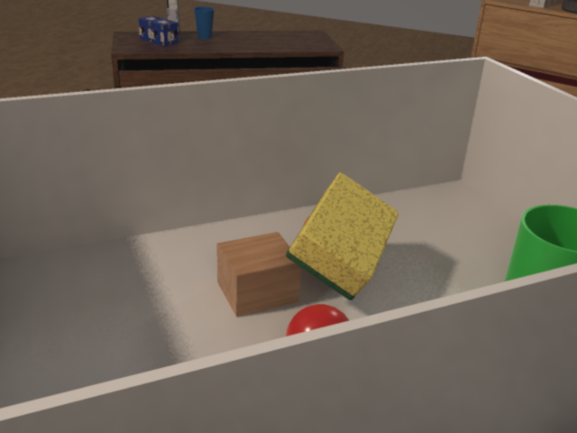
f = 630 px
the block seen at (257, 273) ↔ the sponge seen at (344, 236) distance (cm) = 8.6
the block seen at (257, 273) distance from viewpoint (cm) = 57.4
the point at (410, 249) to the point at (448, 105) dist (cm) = 20.5
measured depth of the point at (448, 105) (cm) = 78.9
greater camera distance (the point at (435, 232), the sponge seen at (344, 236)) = point at (435, 232)
